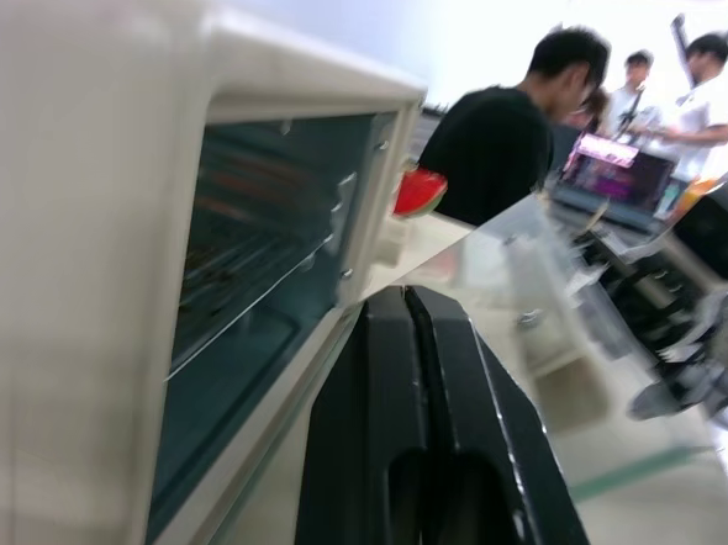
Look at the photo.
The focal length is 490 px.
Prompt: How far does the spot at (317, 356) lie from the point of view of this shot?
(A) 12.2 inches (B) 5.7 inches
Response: (A)

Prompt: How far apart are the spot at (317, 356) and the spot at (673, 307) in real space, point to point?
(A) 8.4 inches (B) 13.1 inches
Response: (A)

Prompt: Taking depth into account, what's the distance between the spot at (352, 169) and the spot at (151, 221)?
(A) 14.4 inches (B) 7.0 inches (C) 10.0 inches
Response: (C)

